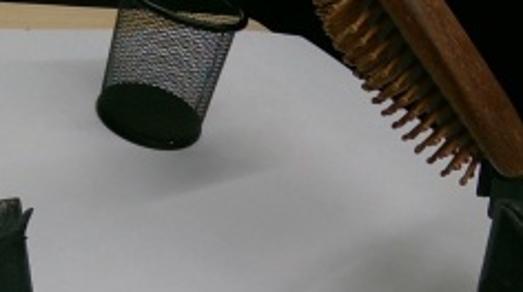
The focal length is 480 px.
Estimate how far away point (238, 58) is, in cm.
54.0
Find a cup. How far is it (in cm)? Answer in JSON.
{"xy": [180, 18], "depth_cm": 28.7}
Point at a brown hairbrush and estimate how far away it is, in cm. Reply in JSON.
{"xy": [404, 45], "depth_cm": 19.1}
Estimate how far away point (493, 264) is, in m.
0.086
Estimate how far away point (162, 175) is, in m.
0.334
